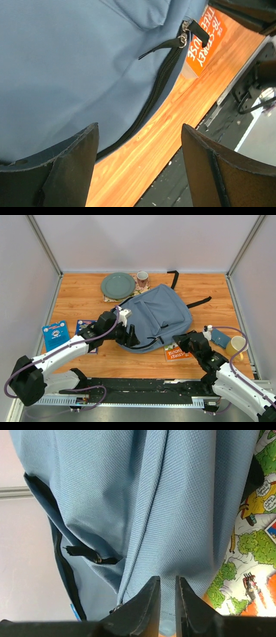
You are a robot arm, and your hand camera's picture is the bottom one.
1. Still short of the bag fabric at (157, 499) after the jaws advance 4 centimetres straight ahead?
no
